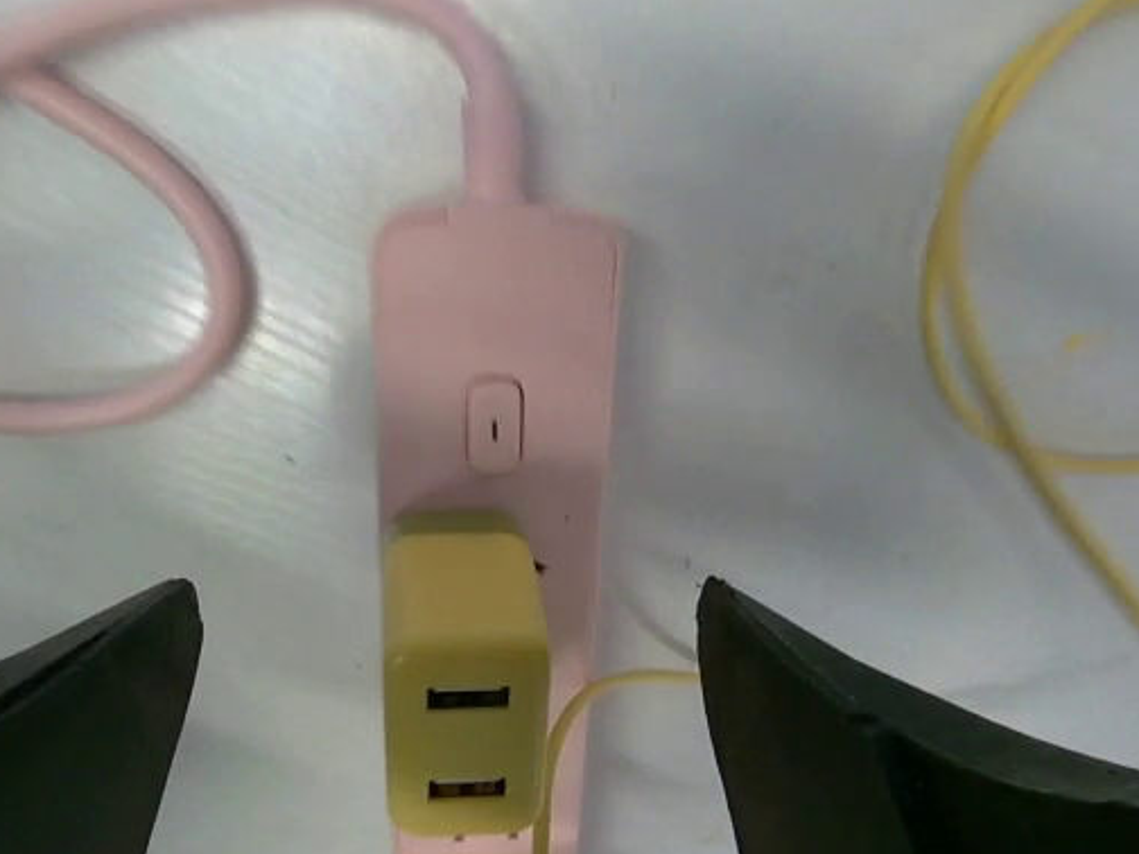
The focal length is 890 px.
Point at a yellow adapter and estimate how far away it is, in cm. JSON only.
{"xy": [468, 665], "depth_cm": 13.3}
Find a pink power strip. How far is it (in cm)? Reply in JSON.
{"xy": [493, 292], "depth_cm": 15.4}
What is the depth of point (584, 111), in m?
0.168
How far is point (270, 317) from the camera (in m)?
0.189
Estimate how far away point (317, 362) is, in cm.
19.2
